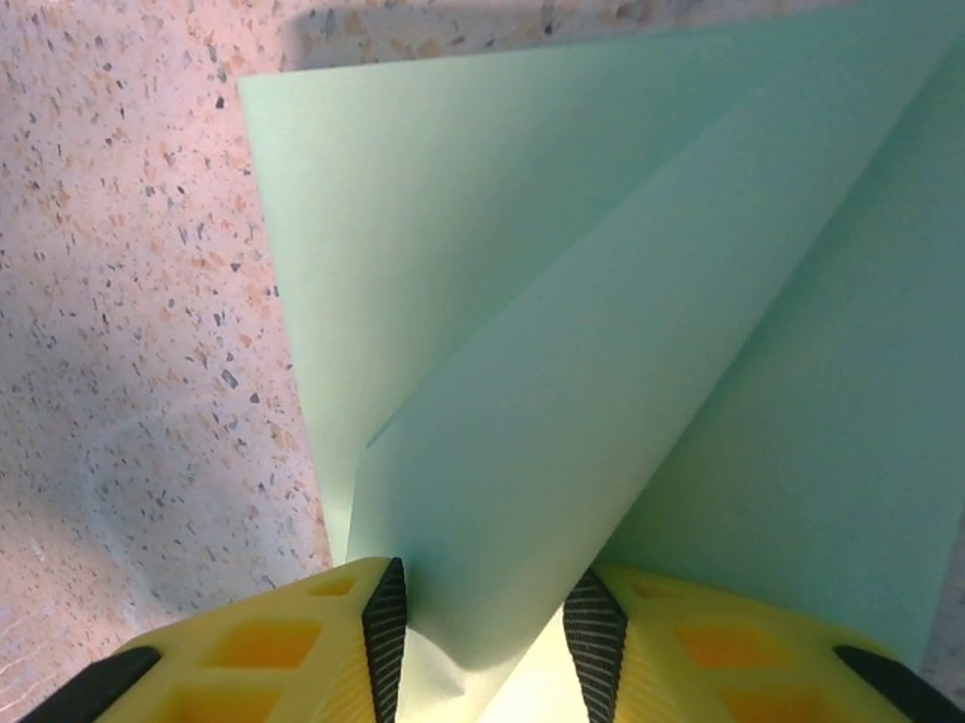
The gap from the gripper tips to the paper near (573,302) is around 0.05 m.
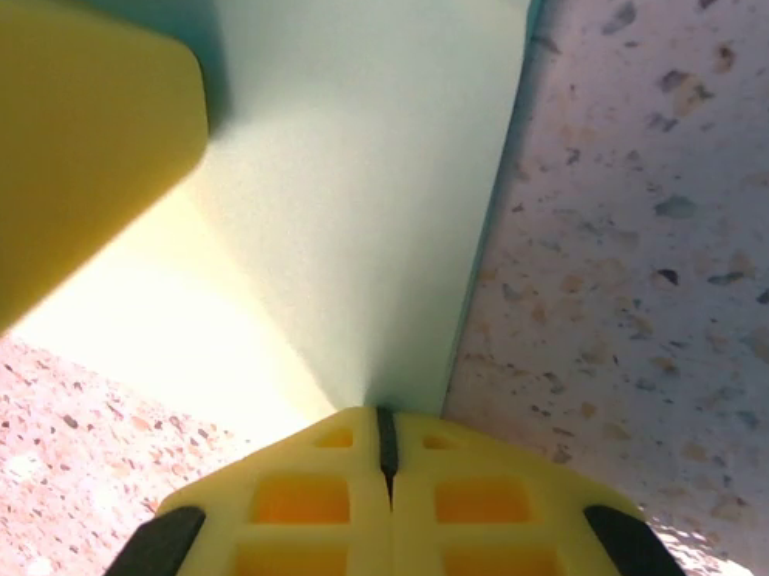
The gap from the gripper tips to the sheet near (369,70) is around 0.06 m.
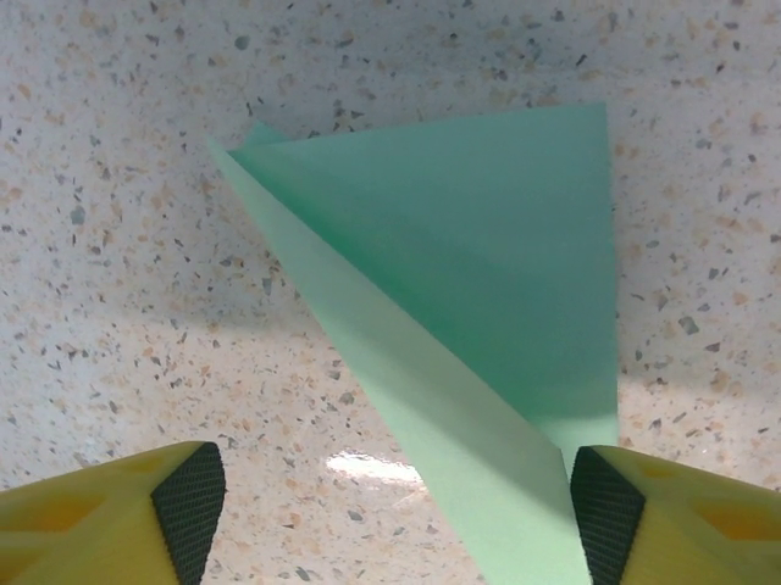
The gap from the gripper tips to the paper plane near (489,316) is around 0.04 m.
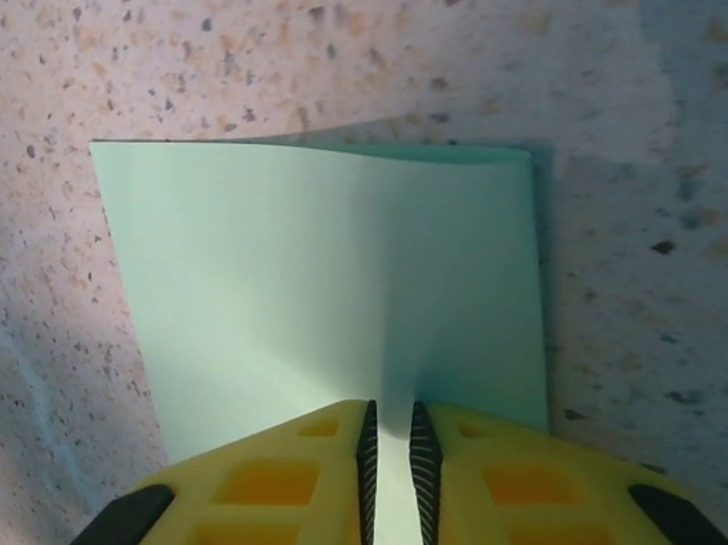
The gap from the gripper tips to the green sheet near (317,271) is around 0.03 m.
